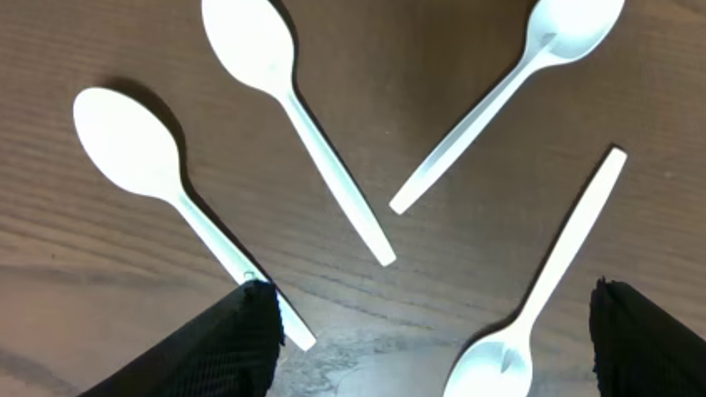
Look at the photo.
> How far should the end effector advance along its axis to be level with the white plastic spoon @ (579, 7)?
20.3cm ahead.
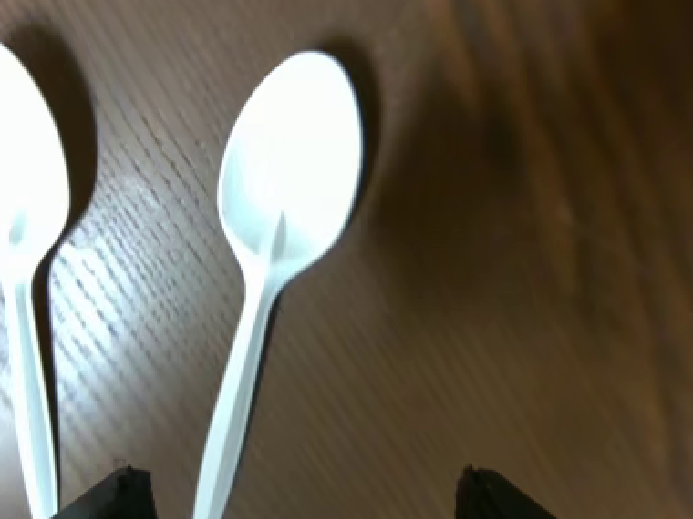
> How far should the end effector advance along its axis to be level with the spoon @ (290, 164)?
8.8cm ahead.
